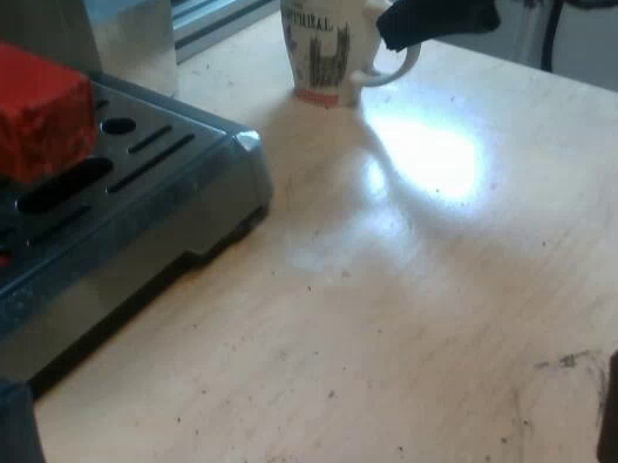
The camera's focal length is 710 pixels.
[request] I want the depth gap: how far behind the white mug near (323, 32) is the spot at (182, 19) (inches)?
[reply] roughly 4 inches
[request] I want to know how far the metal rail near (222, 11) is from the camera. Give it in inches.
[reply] roughly 25 inches
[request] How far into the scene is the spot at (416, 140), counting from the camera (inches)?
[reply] roughly 20 inches
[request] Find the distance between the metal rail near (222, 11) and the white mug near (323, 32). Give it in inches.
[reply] roughly 6 inches
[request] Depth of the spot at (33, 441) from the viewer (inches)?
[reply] roughly 5 inches
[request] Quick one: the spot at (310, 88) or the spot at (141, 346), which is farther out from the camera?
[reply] the spot at (310, 88)
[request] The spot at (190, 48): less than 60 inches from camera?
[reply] yes
